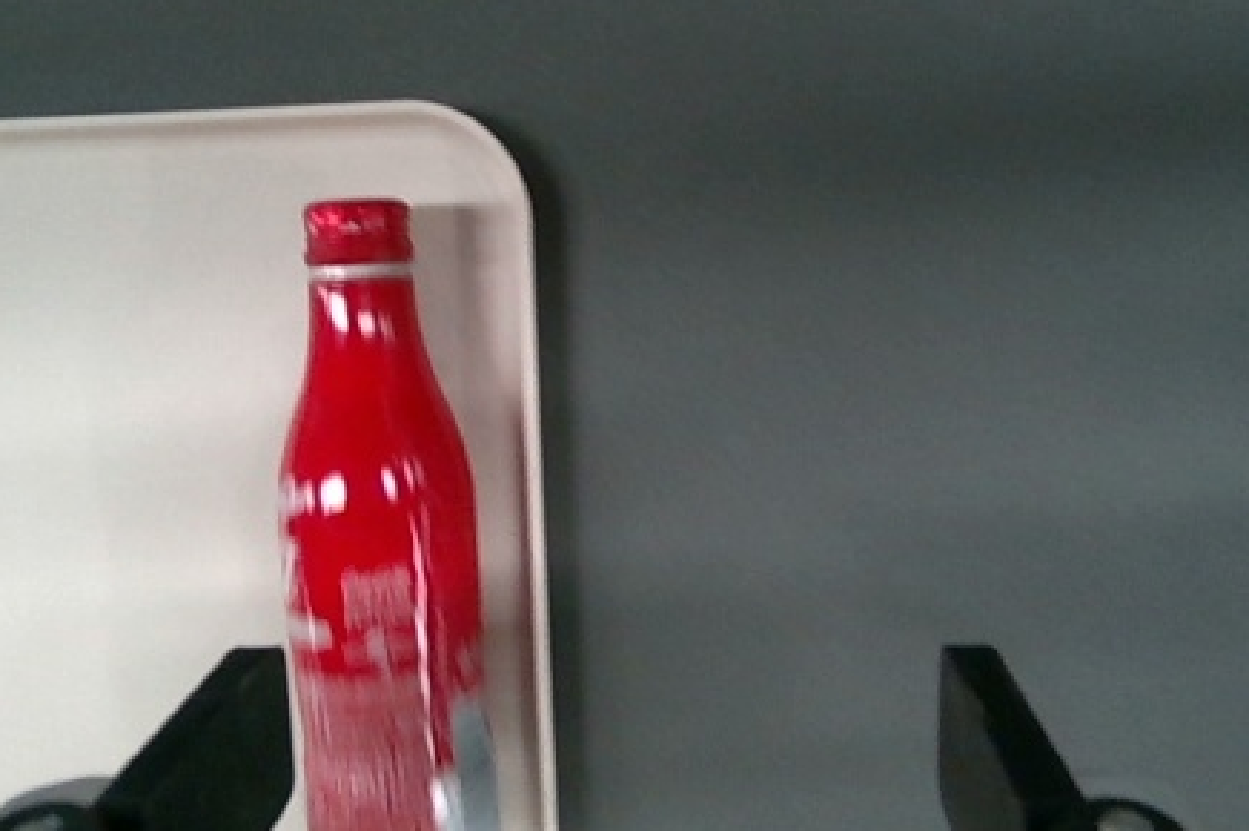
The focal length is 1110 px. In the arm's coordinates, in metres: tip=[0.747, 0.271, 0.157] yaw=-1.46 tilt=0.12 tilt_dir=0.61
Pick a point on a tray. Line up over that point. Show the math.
Tray: at (1, 459)
Spot straight below the gripper: (677, 452)
Offset right in the picture: about -0.210 m
Offset up in the picture: about 0.000 m
Picture right, in the arm's axes = (cos(yaw), sin(yaw)) = (cos(-1.46), sin(-1.46)) = (0.111, -0.994)
Picture up, in the arm's axes = (-sin(yaw), cos(yaw)) = (0.994, 0.111)
Move = offset right * picture right + offset up * picture up = -0.210 * (0.111, -0.994) + 0.000 * (0.994, 0.111) = (-0.023, 0.209) m
Goal = tip + move = (0.747, 0.271) + (-0.023, 0.209) = (0.724, 0.480) m
Distance to move = sqrt((-0.023)^2 + 0.209^2) = 0.210 m
Lined up before moving (within 0.02 m)? 0.210 >= 0.02, so no
